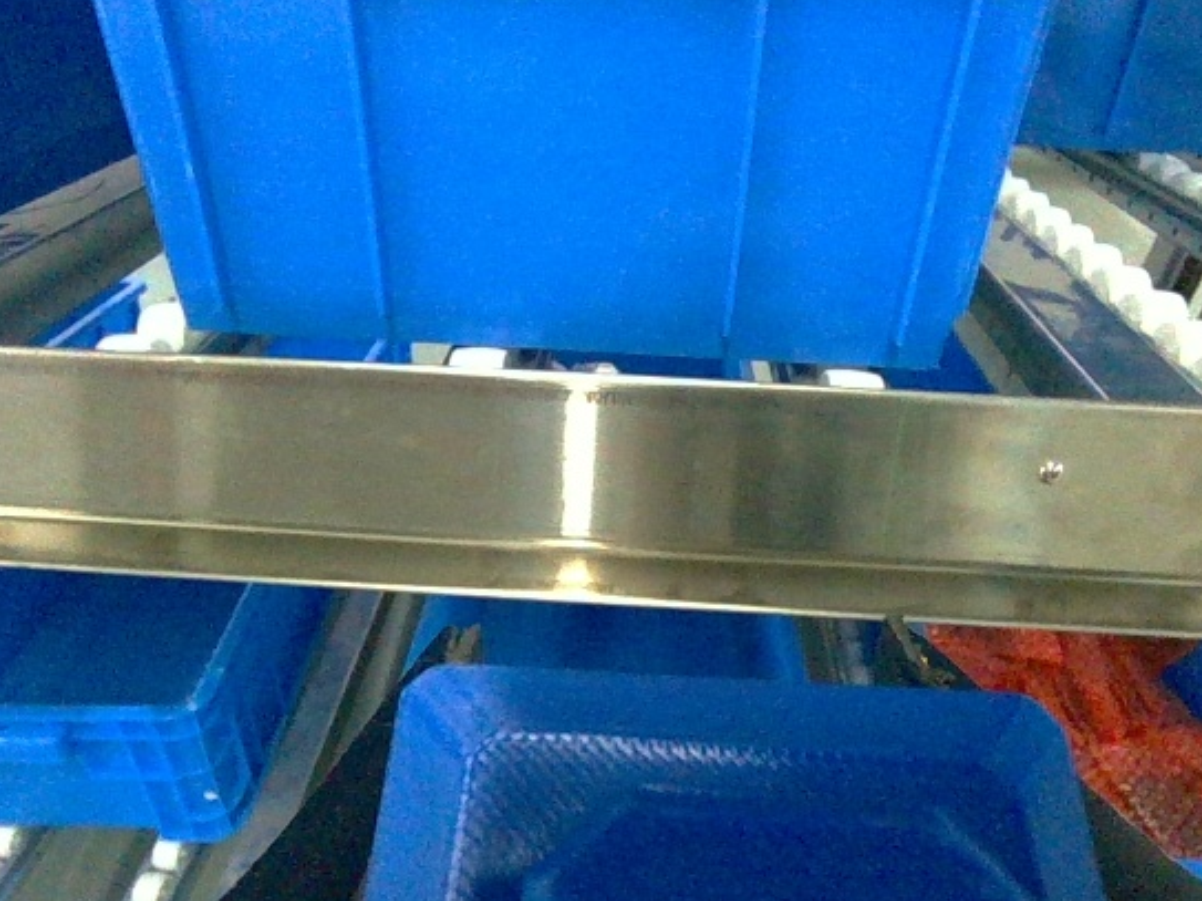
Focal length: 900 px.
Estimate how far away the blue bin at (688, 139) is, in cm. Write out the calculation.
Real size ≈ 30.2 cm
Endpoints: (136, 139), (1010, 139)
Apparent size = 1010 − 136 = 874 px
Distance from the camera = focal length × real size ÷ apparent size = 900 × 30.2 ÷ 874 = 31.1 cm
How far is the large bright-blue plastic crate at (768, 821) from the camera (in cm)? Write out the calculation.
Real size ≈ 4.9 cm
Endpoints: (379, 821), (1083, 821)
Apparent size = 1083 − 379 = 704 px
Distance from the camera = focal length × real size ÷ apparent size = 900 × 4.9 ÷ 704 = 6.3 cm
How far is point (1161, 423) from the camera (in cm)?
28.9
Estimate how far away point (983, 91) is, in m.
0.293
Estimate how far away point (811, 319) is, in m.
0.343
